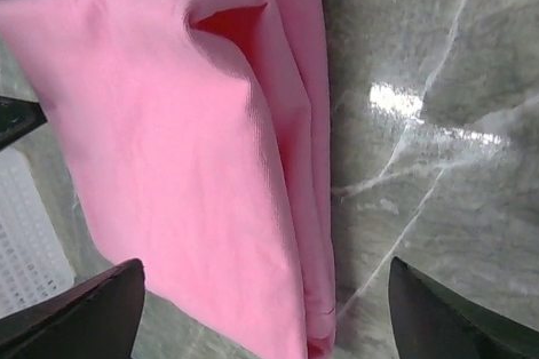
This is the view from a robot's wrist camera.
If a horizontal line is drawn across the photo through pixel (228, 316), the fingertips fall above it.
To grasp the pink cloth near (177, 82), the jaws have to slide left.
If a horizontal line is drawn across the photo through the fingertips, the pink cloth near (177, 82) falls above it.
